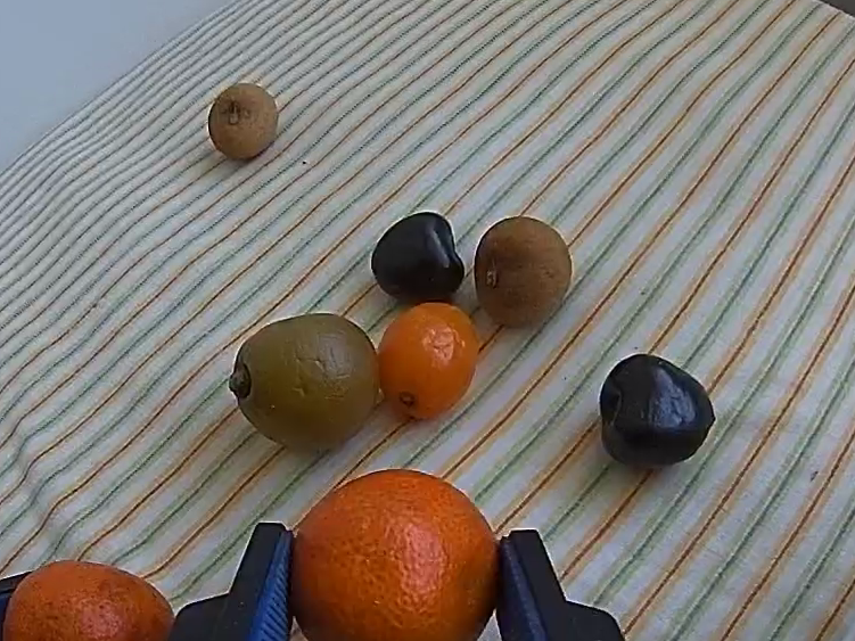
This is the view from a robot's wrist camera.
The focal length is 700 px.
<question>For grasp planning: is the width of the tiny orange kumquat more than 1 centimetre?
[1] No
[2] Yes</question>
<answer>[2]</answer>
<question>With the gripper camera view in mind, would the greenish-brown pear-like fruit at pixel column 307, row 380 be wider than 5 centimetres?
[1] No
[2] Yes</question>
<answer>[1]</answer>
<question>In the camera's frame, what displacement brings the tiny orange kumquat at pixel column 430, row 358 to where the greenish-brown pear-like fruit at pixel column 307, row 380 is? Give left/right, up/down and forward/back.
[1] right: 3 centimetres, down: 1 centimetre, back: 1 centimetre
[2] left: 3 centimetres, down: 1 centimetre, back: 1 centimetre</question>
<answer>[2]</answer>
